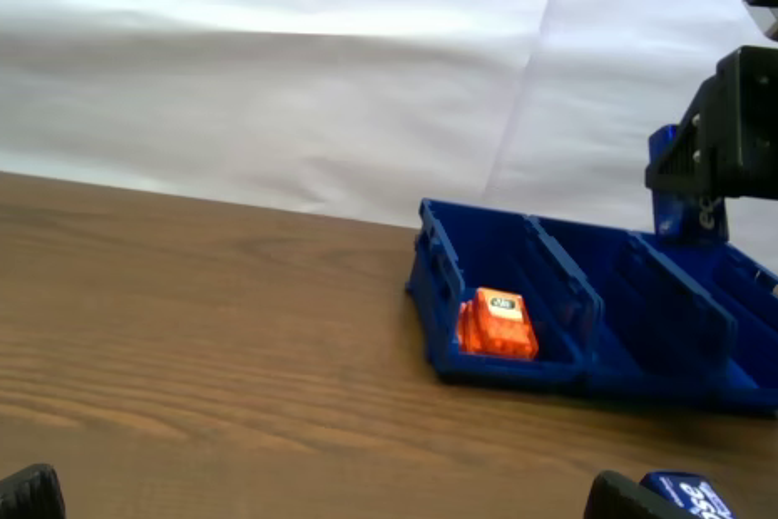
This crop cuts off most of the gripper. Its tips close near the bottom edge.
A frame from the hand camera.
Which way should I jog the tool to line it up with the blue tray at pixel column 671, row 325, left or right?
1: left 2: right
Answer: 2
Would the blue tray remain out ahead of the end effector after it moves 44 cm forward?
1: No 2: Yes
Answer: 1
Robot, how far forward along the tool axis is the orange candy at pixel column 494, row 328 from your fingertips?
1: 16.3 cm 2: 27.4 cm
Answer: 2
Operator question: is the orange candy at pixel column 494, row 328 to the gripper's left in this view?
1: Yes 2: No
Answer: 2
